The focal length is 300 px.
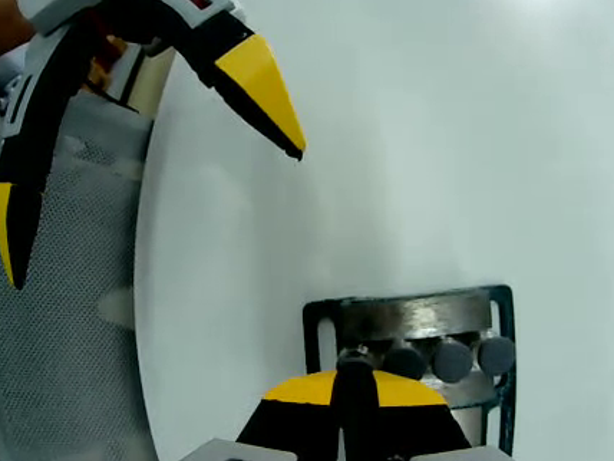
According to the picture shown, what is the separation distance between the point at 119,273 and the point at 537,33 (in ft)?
1.606

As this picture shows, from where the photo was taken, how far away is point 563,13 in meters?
0.198

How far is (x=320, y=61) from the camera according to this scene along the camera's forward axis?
24.5cm

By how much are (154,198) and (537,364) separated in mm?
336

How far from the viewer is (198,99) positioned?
0.269 metres

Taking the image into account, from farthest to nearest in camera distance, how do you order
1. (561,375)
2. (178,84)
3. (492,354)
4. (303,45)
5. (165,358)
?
(178,84) > (303,45) > (165,358) > (561,375) > (492,354)

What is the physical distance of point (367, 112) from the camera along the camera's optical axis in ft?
0.725

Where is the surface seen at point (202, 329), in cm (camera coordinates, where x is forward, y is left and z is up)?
(21.5, 8.1, -7.5)

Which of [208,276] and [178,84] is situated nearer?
[208,276]

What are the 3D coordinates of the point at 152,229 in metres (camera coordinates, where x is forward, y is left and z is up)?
(0.246, 0.138, 0.001)

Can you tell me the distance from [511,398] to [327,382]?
0.485 feet

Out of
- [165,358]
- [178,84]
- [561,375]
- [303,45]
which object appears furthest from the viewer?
[178,84]

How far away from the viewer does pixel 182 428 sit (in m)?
0.202

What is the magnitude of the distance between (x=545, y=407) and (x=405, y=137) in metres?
0.231

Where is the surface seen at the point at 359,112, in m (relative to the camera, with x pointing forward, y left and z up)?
(0.223, -0.039, 0.092)

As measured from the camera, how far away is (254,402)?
0.194m

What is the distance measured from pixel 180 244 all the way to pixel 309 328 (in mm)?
125

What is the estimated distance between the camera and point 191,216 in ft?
0.781

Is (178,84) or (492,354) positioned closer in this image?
(492,354)

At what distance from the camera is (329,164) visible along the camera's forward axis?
0.218m

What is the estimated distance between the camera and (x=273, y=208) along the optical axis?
8.70 inches

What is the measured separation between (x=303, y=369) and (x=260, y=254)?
85 millimetres
